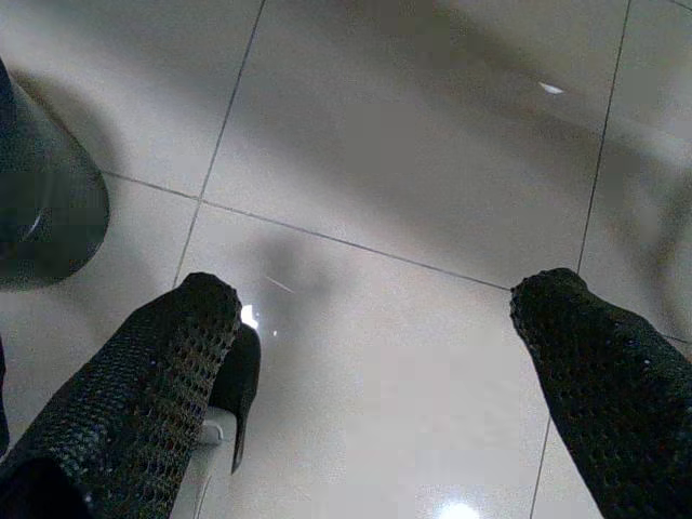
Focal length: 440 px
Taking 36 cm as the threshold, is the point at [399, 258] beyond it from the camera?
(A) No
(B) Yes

B

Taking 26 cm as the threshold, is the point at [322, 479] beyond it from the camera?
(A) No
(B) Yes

B

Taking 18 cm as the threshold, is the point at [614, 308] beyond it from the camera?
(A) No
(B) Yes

A

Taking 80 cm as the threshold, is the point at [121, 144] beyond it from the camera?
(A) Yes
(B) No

B

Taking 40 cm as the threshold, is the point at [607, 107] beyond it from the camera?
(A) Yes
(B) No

A

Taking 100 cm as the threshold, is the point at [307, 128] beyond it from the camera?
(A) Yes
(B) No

B

